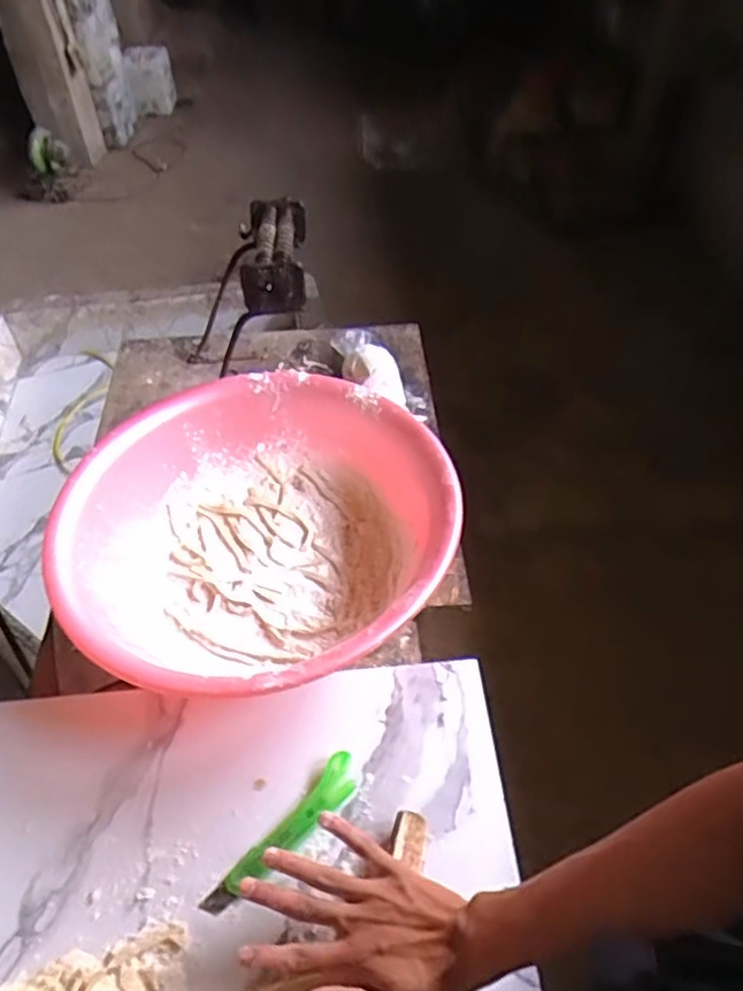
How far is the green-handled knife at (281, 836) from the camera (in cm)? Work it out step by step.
Edge pixels: (352, 759), (212, 915)
Actual size parallel to the image plane ≈ 18.0 cm
Size in the image = √((352 - 212)² + (915 - 759)²) = 210 px
Focal length ≈ 690 px
Distance from the camera = focal length · actual size / size in the image = 690 · 18.0 / 210 = 59.1 cm
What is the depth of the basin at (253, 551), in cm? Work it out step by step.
Edge pixels: (45, 533), (461, 533)
Actual size parallel to the image plane ≈ 45.2 cm
Size in the image = 461 - 45 = 416 px
Distance from the camera = focal length · actual size / size in the image = 690 · 45.2 / 416 = 75.0 cm
